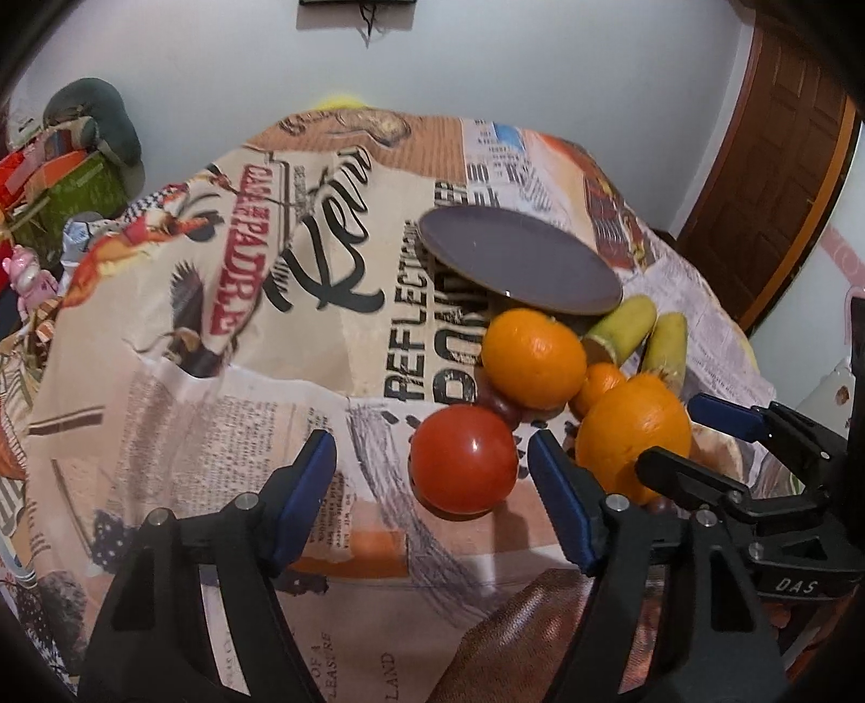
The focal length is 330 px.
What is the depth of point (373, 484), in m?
0.149
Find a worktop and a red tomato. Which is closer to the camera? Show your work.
Worktop: at (162, 411), depth ≈ 15.3 cm
Red tomato: at (463, 460), depth ≈ 12.7 cm
Depths: 12.7 < 15.3
Closer: red tomato
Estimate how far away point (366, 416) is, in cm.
17.4
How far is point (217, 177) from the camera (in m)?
0.265
